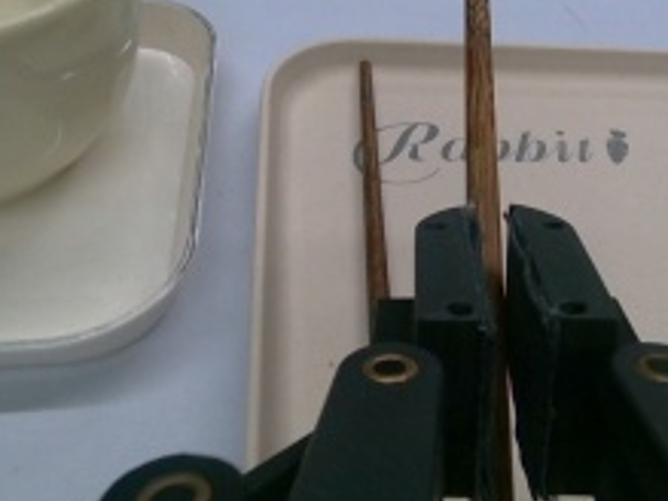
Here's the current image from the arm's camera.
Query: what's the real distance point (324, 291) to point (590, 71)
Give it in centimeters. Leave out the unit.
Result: 15.5
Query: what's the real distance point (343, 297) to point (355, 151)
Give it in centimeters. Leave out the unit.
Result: 6.1
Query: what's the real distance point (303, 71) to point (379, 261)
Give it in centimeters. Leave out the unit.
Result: 9.2
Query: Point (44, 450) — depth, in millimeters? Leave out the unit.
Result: 154
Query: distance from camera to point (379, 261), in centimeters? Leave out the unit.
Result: 18.5
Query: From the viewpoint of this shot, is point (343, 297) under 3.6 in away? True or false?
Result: False.
